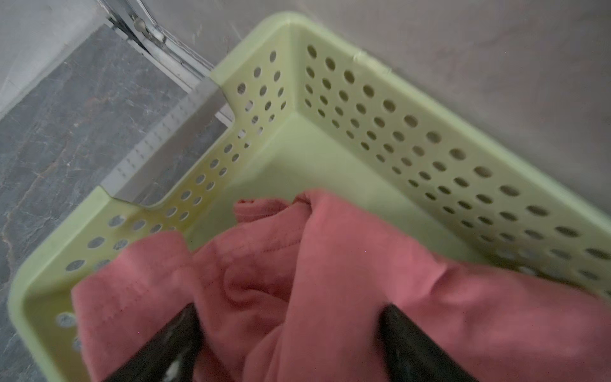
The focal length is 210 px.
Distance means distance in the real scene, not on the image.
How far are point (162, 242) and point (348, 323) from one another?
8.4 cm

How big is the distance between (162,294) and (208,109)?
93 millimetres

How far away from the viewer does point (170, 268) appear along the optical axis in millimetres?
92

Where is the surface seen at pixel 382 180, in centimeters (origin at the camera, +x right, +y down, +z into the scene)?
(7.7, -0.9, 18.3)

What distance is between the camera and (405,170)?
0.157 m

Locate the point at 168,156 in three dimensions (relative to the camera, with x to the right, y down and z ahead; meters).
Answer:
(-0.070, -0.019, 0.122)

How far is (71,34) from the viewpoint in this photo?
0.855 feet

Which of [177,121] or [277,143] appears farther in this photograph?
[277,143]

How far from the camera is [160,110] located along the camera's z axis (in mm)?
219

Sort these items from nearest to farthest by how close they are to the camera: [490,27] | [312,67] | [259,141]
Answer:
[490,27] → [312,67] → [259,141]

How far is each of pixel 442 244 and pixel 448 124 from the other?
0.326 ft

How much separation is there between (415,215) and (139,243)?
0.612ft

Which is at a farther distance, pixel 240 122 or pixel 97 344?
pixel 240 122

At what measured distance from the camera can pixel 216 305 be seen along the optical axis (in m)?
0.090

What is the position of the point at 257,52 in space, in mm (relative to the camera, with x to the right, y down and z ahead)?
(-21, -78, 129)

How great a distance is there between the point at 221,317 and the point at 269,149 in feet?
0.451

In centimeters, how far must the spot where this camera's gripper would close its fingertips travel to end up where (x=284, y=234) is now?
3.2

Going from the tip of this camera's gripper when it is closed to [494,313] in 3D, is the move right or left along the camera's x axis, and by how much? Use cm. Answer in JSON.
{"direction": "right", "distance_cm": 9.0}

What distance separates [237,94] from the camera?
0.137 metres

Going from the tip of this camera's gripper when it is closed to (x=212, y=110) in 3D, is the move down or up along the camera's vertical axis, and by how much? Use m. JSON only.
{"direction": "up", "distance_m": 0.096}

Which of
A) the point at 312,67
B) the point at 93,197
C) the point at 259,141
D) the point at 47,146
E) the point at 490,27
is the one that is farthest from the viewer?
the point at 47,146

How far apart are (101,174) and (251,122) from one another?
0.163 meters

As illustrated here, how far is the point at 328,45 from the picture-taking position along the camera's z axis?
127 mm

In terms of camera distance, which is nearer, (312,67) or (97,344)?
(97,344)

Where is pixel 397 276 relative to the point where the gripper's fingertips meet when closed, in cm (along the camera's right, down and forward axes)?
(4.8, -1.5, 0.0)

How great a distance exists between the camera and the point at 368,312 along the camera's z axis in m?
0.082

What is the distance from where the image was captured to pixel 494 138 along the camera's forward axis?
0.110m
